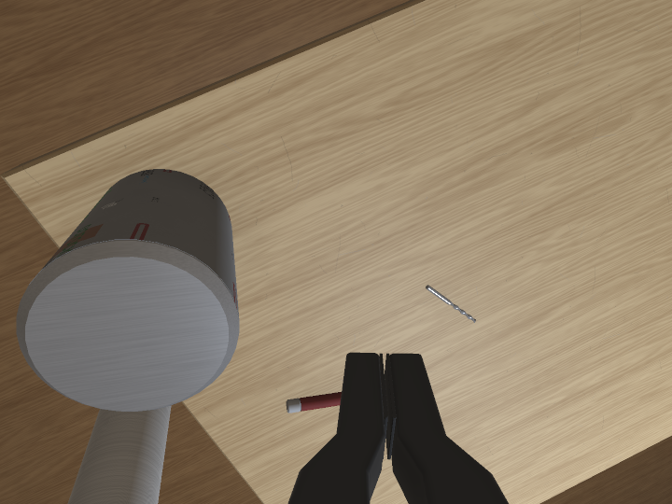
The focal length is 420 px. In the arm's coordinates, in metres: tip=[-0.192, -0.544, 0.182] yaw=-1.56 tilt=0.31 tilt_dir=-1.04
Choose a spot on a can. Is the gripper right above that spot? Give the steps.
Can: pixel (136, 298)
Where the gripper would land: (287, 191)
Offset right in the picture ≈ -0.068 m
Offset up in the picture ≈ 0.000 m
Picture right, in the arm's axes = (cos(yaw), sin(yaw)) = (cos(-1.56), sin(-1.56)) = (0.011, -1.000)
Picture up, in the arm's axes = (-sin(yaw), cos(yaw)) = (1.000, 0.011)
Move = offset right × picture right + offset up × picture up = -0.068 × (0.011, -1.000) + 0.000 × (1.000, 0.011) = (-0.001, 0.068) m
Target = tip + move = (-0.192, -0.544) + (-0.001, 0.068) = (-0.193, -0.476) m
Distance to move = √((-0.001)² + 0.068²) = 0.068 m
Lined up (within 0.02 m)? 0.068 ≥ 0.02, so no
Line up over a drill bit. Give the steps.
Drill bit: pixel (448, 301)
Where the gripper would land: (287, 191)
Offset right in the picture ≈ 0.118 m
Offset up in the picture ≈ -0.093 m
Picture right, in the arm's axes = (cos(yaw), sin(yaw)) = (cos(-1.56), sin(-1.56)) = (0.011, -1.000)
Picture up, in the arm's axes = (-sin(yaw), cos(yaw)) = (1.000, 0.011)
Move = offset right × picture right + offset up × picture up = 0.118 × (0.011, -1.000) + (-0.093) × (1.000, 0.011) = (-0.092, -0.119) m
Target = tip + move = (-0.192, -0.544) + (-0.092, -0.119) = (-0.284, -0.663) m
Distance to move = √((-0.092)² + (-0.119)²) = 0.150 m
Lined up to begin with (within 0.02 m)? 0.150 ≥ 0.02, so no
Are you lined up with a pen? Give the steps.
Pen: pixel (314, 402)
Where the gripper would land: (287, 191)
Offset right in the picture ≈ 0.011 m
Offset up in the picture ≈ -0.165 m
Picture right, in the arm's axes = (cos(yaw), sin(yaw)) = (cos(-1.56), sin(-1.56)) = (0.011, -1.000)
Picture up, in the arm's axes = (-sin(yaw), cos(yaw)) = (1.000, 0.011)
Move = offset right × picture right + offset up × picture up = 0.011 × (0.011, -1.000) + (-0.165) × (1.000, 0.011) = (-0.165, -0.013) m
Target = tip + move = (-0.192, -0.544) + (-0.165, -0.013) = (-0.357, -0.557) m
Distance to move = √((-0.165)² + (-0.013)²) = 0.166 m
Lined up (within 0.02 m)? 0.166 ≥ 0.02, so no
